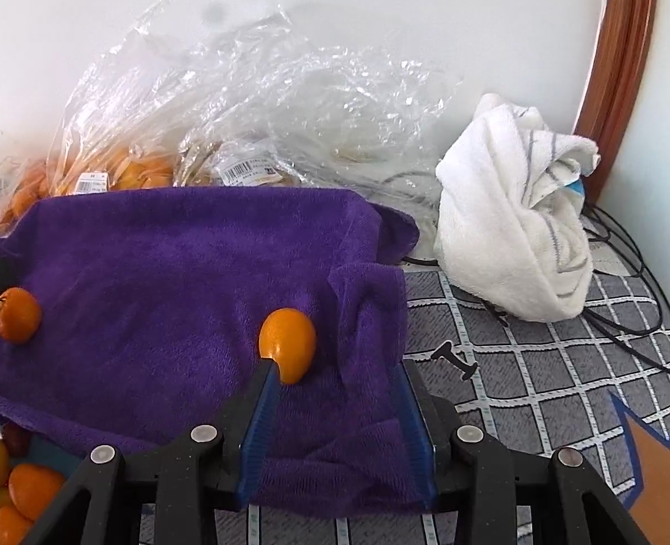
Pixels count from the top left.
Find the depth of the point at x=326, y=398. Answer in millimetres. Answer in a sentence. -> The point at x=326, y=398 lies at roughly 178 mm from the camera.
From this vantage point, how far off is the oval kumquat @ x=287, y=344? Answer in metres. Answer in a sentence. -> Measured from the camera, the oval kumquat @ x=287, y=344 is 0.175 m away.
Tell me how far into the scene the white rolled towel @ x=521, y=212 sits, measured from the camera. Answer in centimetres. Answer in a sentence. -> From where the picture was taken, the white rolled towel @ x=521, y=212 is about 20.3 cm away.
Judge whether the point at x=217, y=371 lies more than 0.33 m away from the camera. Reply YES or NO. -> NO
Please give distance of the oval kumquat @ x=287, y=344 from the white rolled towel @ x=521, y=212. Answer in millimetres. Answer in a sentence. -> A straight line from the oval kumquat @ x=287, y=344 to the white rolled towel @ x=521, y=212 would be 168 mm long.
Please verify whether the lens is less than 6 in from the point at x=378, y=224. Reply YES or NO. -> NO
